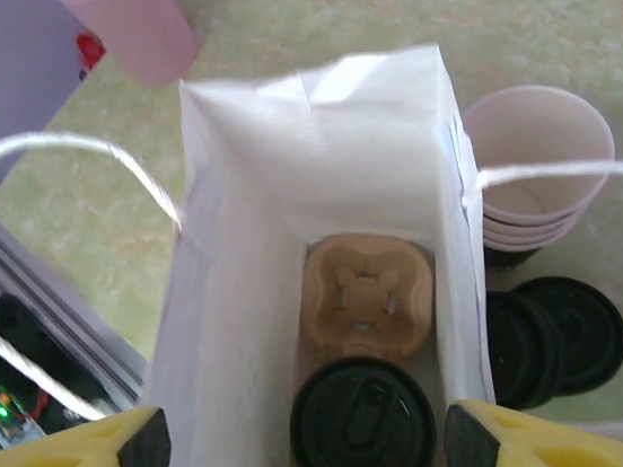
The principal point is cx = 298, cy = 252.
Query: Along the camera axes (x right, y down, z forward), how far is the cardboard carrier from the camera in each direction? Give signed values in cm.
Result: (6.5, 4.1, 40.4)
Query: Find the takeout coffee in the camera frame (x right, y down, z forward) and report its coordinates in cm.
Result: (3.8, 10.2, 25.6)
